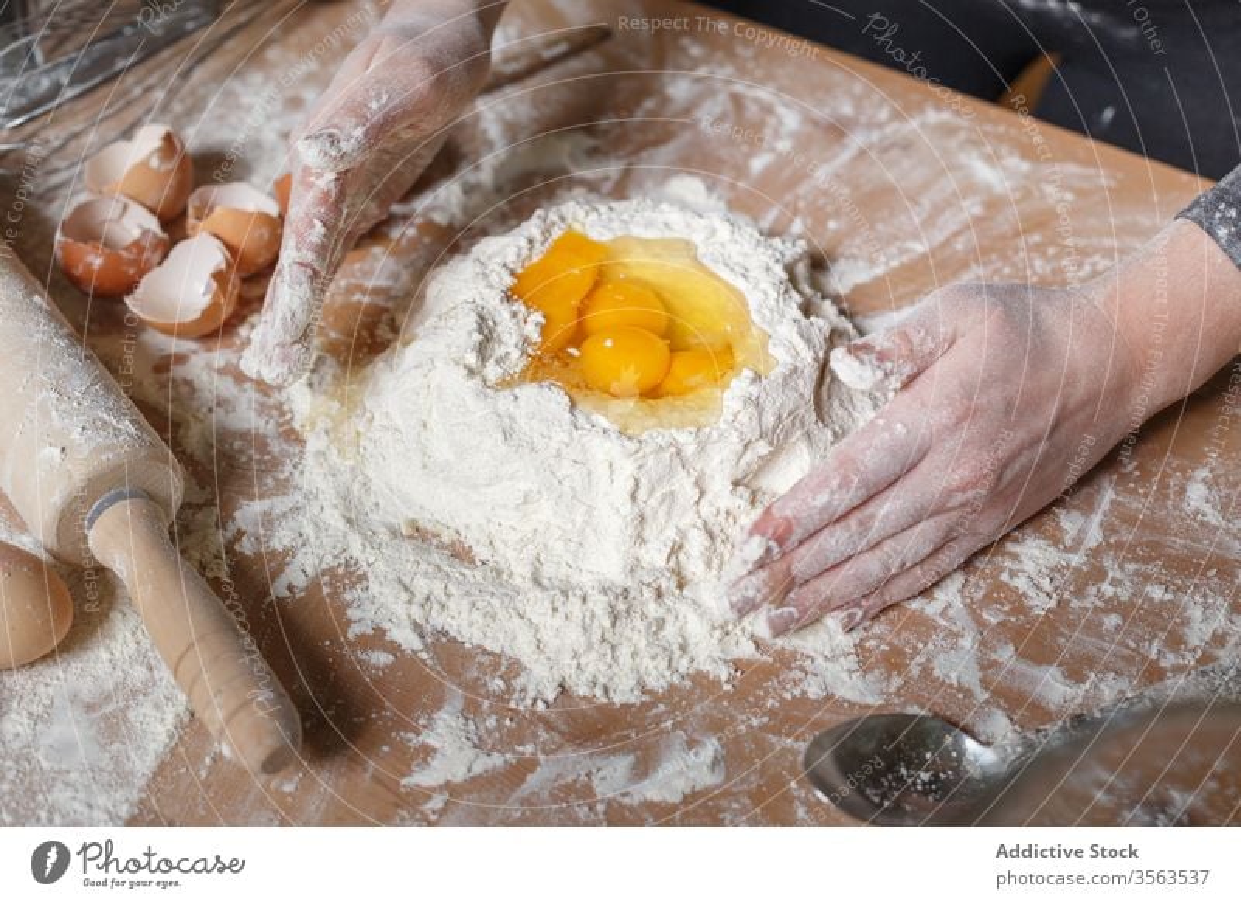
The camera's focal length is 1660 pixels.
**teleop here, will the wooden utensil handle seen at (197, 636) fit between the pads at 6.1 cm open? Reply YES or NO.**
YES

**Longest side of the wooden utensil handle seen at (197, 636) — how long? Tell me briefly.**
I make the wooden utensil handle seen at (197, 636) about 10.3 cm.

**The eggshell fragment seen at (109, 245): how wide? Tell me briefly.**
Looks like 4.5 cm.

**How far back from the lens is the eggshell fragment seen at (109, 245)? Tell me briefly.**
Roughly 67.9 cm.

